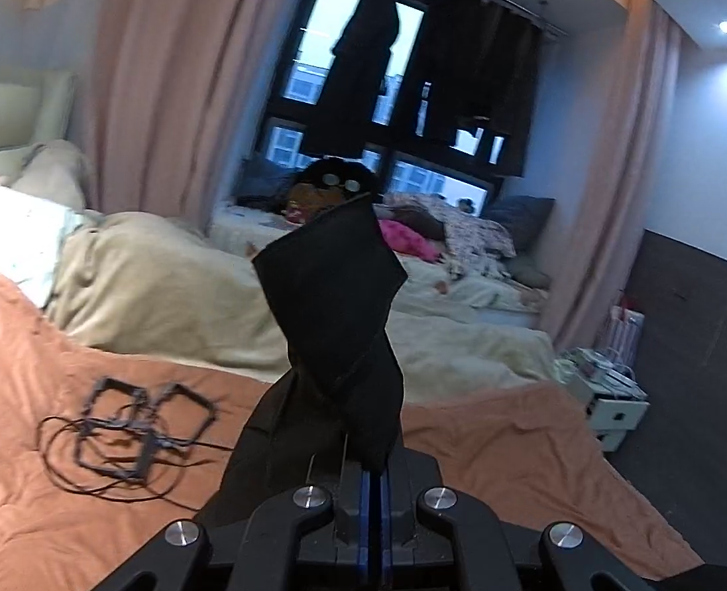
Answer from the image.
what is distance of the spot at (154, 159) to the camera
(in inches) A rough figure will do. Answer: 48 in
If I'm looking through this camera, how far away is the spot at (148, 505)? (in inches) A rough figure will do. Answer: 19 in
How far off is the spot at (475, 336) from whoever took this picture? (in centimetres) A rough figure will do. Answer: 115 cm
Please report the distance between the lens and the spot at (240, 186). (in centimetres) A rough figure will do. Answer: 187 cm
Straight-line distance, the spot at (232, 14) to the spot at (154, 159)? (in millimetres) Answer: 559 mm
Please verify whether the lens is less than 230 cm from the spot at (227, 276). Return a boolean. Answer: true
